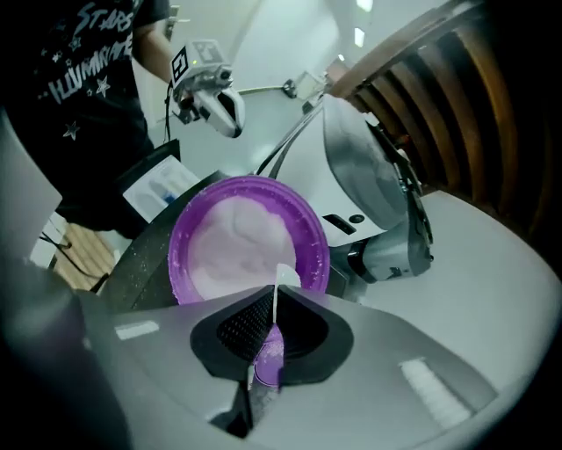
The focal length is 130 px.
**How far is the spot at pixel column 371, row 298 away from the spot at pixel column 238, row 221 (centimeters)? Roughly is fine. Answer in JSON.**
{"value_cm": 144}

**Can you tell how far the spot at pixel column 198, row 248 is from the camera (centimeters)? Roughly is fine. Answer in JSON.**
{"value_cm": 14}

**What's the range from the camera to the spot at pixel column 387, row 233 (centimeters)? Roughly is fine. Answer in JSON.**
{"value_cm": 69}

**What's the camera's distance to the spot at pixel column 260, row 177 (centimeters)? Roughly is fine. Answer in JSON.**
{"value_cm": 14}

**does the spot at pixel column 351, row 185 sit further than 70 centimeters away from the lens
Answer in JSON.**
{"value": false}

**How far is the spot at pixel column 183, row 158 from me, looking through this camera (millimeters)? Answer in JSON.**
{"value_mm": 1001}

